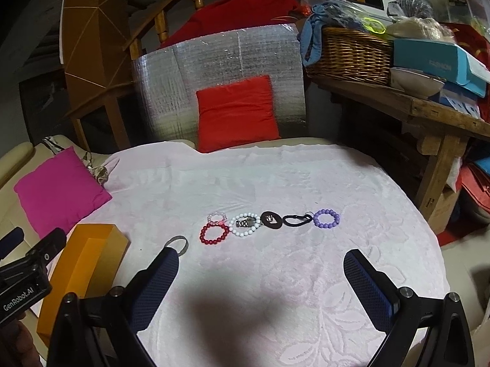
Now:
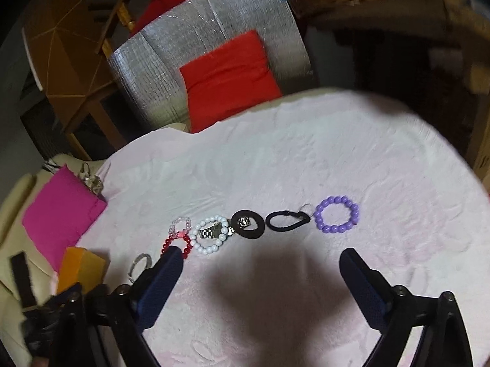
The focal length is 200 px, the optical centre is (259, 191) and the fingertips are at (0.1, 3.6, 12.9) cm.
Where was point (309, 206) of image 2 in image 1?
[310, 213]
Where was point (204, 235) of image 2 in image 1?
[240, 224]
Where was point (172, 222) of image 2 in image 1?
[209, 215]
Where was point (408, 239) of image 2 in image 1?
[368, 233]
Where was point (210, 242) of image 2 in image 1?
[245, 229]
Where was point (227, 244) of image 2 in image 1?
[257, 231]
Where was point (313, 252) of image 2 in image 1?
[314, 237]
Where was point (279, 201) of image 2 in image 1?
[290, 209]
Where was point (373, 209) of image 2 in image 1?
[347, 217]
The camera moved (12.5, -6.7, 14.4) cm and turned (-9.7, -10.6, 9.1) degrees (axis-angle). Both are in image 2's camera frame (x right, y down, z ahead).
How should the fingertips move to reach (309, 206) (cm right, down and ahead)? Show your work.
Match in image 1: (310, 213)
Lens distortion: small
Without the rotation = (310, 213) rotated by (9.7, 10.6, -9.1) degrees = (352, 167)
Shift in x = 352 − 309 = 43 px
Pixels from centre = 352 − 259 = 93 px
Depth = (focal length × move right − pixels from centre × move ahead) ÷ shift = (200 × 12.5 − 93 × 14.4) ÷ 43 = (2500 − 1339.2) ÷ 43 = 1160.8 ÷ 43 = 27.0 cm
Right of the camera ≈ 7.0 cm
Down from the camera ≈ 2.2 cm
Offset = (right, down, depth) − fingertips = (7.0, 2.2, 27.0) − (0.1, 3.6, 12.9) = (6.9, -1.4, 14.1) cm
Between the fingers? no
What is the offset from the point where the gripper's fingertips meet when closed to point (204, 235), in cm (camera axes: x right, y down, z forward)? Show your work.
Match in image 1: (240, 224)
Lens distortion: small
Without the rotation = (240, 224) rotated by (9.7, 10.6, -9.1) degrees = (280, 190)
Shift in x = 280 − 204 = 76 px
Pixels from centre = 280 − 259 = 21 px
Depth = (focal length × move right − pixels from centre × move ahead) ÷ shift = (200 × 12.5 − 21 × 14.4) ÷ 76 = (2500 − 302.4) ÷ 76 = 2197.6 ÷ 76 = 28.9 cm
Right of the camera ≈ -8.2 cm
Down from the camera ≈ 6.8 cm
Offset = (right, down, depth) − fingertips = (-8.2, 6.8, 28.9) − (0.1, 3.6, 12.9) = (-8.3, 3.2, 16.0) cm
Between the fingers? no
